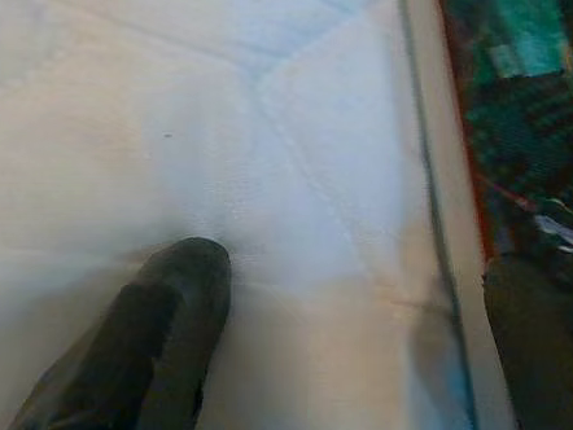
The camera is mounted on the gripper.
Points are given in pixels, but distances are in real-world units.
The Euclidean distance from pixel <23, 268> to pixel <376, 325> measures 2.6 inches.
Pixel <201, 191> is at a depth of 4.2 inches.
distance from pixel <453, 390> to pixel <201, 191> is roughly 2.6 inches
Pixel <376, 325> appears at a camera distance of 4.2 inches.
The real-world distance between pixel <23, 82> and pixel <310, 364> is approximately 2.9 inches.
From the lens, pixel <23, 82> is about 3.8 inches away.
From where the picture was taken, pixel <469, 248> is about 4.5 inches away.
